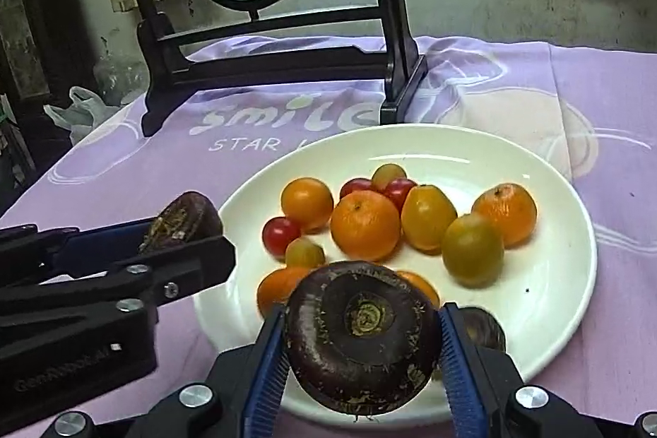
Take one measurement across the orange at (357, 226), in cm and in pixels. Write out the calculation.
Real size ≈ 4.4 cm
Endpoints: (330, 226), (400, 226)
Size in pixels = 400 − 330 = 70 px
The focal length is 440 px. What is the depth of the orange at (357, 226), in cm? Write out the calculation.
Depth = focal length × real size / size in pixels = 440 × 4.4 / 70 = 27.7 cm
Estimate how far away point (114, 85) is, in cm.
136.0
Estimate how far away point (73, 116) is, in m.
1.089
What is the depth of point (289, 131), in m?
0.440
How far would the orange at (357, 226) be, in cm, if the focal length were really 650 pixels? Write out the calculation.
Depth = focal length × real size / size in pixels = 650 × 4.4 / 70 = 40.9 cm
